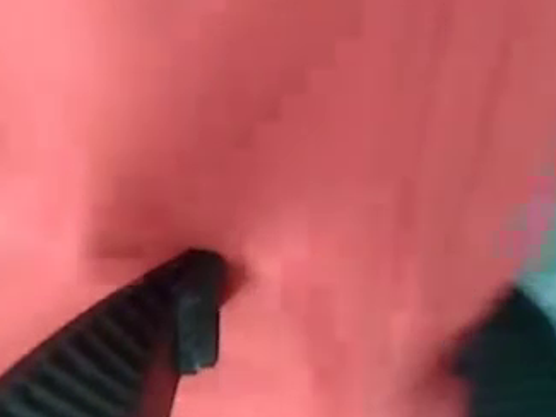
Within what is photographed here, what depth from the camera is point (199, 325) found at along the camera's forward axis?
118 millimetres

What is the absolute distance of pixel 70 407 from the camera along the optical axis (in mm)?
95

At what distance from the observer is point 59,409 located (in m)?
0.095

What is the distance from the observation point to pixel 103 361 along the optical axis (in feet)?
0.340

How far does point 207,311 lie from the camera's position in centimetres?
11.8

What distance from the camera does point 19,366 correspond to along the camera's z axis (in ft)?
0.327

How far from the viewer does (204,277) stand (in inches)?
4.73
